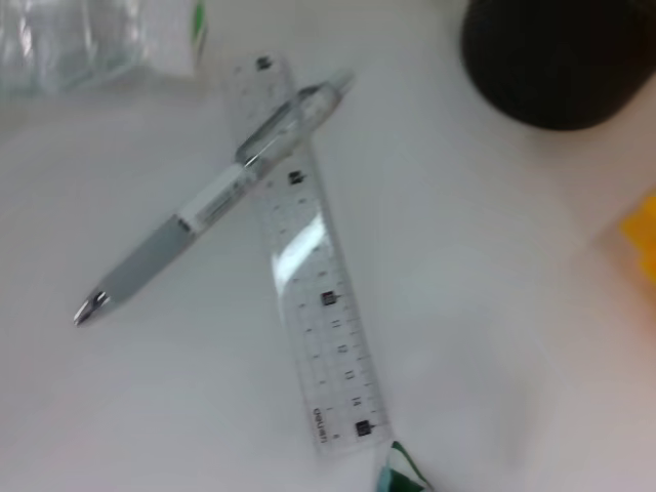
<question>Where along the depth axis is the ruler near x=310, y=288, counting from the camera?</question>
<answer>24.3 centimetres</answer>
<question>I'm checking: the pen near x=210, y=198 further than 30 centimetres from the camera?</question>
<answer>No</answer>
<question>How far from the surface at x=91, y=251 is the ruler near x=310, y=288?</question>
<answer>8.7 centimetres</answer>
<question>how far between the pen near x=210, y=198 and the surface at x=460, y=46</question>
<answer>12.7 centimetres</answer>
